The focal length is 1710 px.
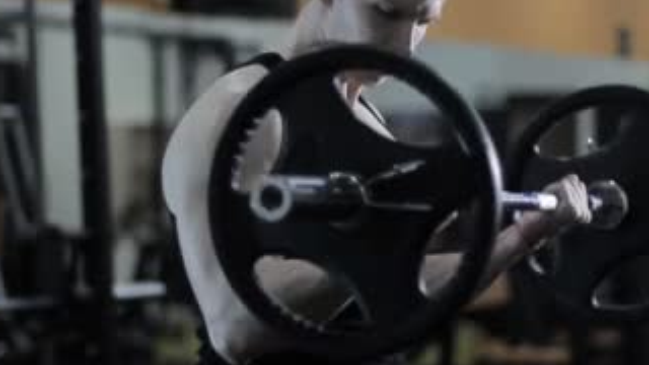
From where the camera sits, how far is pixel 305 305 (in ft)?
4.41

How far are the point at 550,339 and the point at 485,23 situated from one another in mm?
2079

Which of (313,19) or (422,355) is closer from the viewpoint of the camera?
(313,19)

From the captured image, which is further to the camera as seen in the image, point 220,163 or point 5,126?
point 5,126

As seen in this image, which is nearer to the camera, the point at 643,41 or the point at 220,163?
the point at 220,163

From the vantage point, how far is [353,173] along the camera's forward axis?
132cm

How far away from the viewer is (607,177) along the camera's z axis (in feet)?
5.77

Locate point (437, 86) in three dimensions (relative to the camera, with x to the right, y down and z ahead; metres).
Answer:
(0.08, -0.07, 1.24)

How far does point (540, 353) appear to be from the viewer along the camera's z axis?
22.4 ft

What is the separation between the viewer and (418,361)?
7168mm

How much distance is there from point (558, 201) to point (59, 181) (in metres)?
5.91

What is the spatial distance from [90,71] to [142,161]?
13.6ft

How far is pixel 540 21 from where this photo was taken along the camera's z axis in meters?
9.52

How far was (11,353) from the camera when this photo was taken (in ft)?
20.7

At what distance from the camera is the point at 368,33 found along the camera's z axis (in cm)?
147

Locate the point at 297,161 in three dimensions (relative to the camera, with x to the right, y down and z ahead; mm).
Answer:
(-21, -17, 1333)

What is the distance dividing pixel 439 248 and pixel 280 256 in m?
0.40

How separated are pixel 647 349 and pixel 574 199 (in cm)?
592

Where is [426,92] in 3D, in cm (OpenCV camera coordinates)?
(7, -7, 125)

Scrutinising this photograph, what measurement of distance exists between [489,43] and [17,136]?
130 inches

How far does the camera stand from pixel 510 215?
1.50 metres

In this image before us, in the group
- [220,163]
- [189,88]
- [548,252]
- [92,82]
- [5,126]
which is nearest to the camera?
[220,163]

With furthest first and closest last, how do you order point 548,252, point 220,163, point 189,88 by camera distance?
point 189,88, point 548,252, point 220,163
